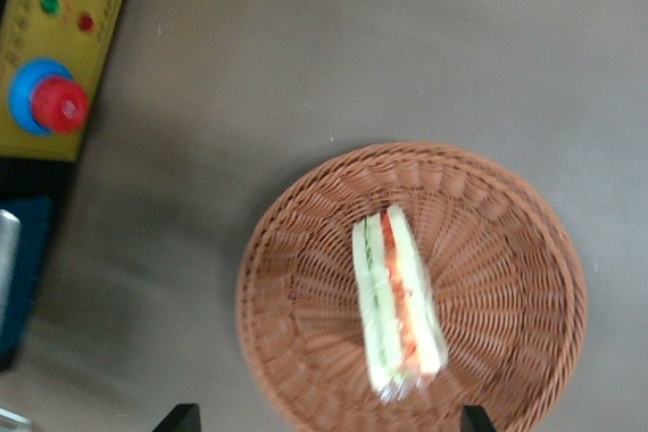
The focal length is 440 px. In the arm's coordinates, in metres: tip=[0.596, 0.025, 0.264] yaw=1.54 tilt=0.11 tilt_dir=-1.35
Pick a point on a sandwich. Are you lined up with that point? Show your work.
Sandwich: pixel (395, 304)
Spot straight below the gripper: (374, 293)
Offset right in the picture ≈ 0.016 m
Offset up in the picture ≈ -0.006 m
Picture right, in the arm's axes = (cos(yaw), sin(yaw)) = (cos(1.54), sin(1.54)) = (0.031, 1.000)
Picture up, in the arm's axes = (-sin(yaw), cos(yaw)) = (-1.000, 0.031)
Move = offset right × picture right + offset up × picture up = 0.016 × (0.031, 1.000) + (-0.006) × (-1.000, 0.031) = (0.006, 0.016) m
Target = tip + move = (0.596, 0.025) + (0.006, 0.016) = (0.602, 0.041) m
Distance to move = √(0.006² + 0.016²) = 0.017 m
Lined up (within 0.02 m)? 0.017 < 0.02, so yes
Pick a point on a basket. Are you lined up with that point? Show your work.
Basket: pixel (512, 276)
Spot straight below the gripper: (374, 293)
Offset right in the picture ≈ 0.118 m
Offset up in the picture ≈ 0.000 m
Picture right, in the arm's axes = (cos(yaw), sin(yaw)) = (cos(1.54), sin(1.54)) = (0.031, 1.000)
Picture up, in the arm's axes = (-sin(yaw), cos(yaw)) = (-1.000, 0.031)
Move = offset right × picture right + offset up × picture up = 0.118 × (0.031, 1.000) + 0.000 × (-1.000, 0.031) = (0.004, 0.118) m
Target = tip + move = (0.596, 0.025) + (0.004, 0.118) = (0.600, 0.143) m
Distance to move = √(0.004² + 0.118²) = 0.118 m
Lined up (within 0.02 m)? 0.118 ≥ 0.02, so no
